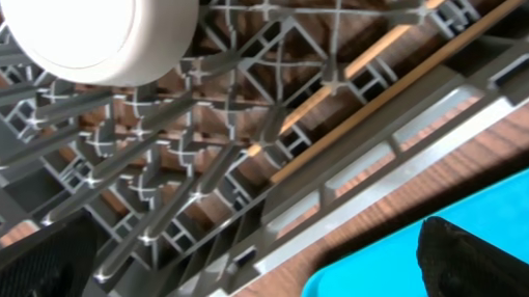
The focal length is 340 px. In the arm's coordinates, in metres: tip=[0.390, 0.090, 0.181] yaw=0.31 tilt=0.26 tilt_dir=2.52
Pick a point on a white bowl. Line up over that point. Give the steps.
White bowl: at (96, 0)
Spot straight below the gripper: (293, 100)
Error right in the picture ≈ -0.103 m
Error up in the picture ≈ 0.068 m
Picture right, in the arm's axes = (cos(yaw), sin(yaw)) = (cos(0.31), sin(0.31)) = (0.952, 0.305)
Picture up, in the arm's axes = (-sin(yaw), cos(yaw)) = (-0.305, 0.952)
Move = error right × picture right + error up × picture up = -0.103 × (0.952, 0.305) + 0.068 × (-0.305, 0.952) = (-0.119, 0.033) m
Target = tip + move = (0.390, 0.090) + (-0.119, 0.033) = (0.271, 0.123) m
Length of the move = √((-0.119)² + 0.033²) = 0.123 m
Already lined up (within 0.02 m)? 0.123 ≥ 0.02, so no
